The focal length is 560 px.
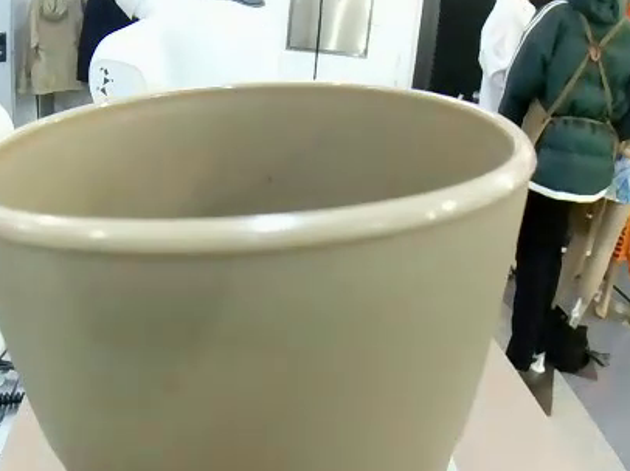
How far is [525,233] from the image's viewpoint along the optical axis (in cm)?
190.6

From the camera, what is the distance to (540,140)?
1729mm

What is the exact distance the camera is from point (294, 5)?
3.623 metres

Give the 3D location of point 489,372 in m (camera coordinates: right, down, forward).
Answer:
(0.220, 0.166, 0.668)

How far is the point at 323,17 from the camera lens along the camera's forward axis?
12.094 feet

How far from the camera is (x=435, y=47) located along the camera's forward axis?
3972 mm

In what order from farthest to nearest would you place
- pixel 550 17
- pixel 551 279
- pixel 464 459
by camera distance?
1. pixel 551 279
2. pixel 550 17
3. pixel 464 459

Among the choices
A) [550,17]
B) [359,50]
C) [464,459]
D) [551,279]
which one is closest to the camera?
[464,459]

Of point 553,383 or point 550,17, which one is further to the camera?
point 553,383

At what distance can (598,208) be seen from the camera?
6.615ft

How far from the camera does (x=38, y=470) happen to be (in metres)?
0.441

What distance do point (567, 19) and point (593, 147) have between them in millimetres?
420

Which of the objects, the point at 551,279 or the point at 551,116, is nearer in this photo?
the point at 551,116

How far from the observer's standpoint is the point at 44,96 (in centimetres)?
350.1

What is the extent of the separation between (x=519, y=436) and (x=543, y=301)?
5.065 ft

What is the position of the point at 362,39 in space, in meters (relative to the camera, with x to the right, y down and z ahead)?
(0.345, -1.373, 3.795)

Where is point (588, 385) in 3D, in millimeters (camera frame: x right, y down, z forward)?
(1147, 589, 2100)

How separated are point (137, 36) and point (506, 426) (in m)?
0.537

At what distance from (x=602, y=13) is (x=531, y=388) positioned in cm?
137.3

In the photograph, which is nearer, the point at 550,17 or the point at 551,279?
the point at 550,17

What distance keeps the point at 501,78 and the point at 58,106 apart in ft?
9.658

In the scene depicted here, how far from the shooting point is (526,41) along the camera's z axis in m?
1.646

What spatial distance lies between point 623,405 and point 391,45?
2845 mm
